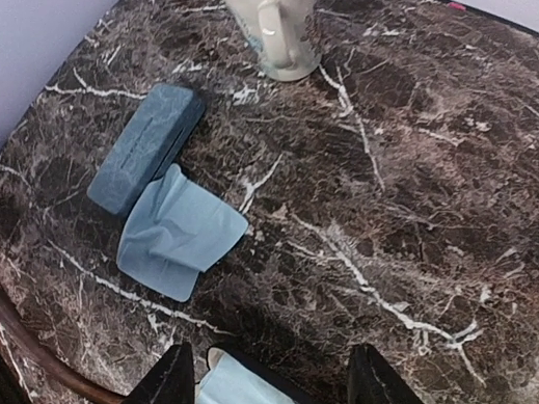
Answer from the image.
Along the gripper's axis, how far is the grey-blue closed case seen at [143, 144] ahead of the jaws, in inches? 11.2 inches
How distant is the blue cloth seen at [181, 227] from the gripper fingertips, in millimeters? 272 millimeters
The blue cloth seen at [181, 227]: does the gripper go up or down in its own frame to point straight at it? down
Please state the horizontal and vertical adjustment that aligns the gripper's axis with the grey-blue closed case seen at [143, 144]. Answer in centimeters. 13.6 centimeters to the left and 3.5 centimeters down
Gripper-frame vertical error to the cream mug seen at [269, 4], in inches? 4.0 inches up
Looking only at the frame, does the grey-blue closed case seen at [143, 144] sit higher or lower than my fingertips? higher
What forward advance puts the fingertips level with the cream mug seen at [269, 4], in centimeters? 24.9 centimeters
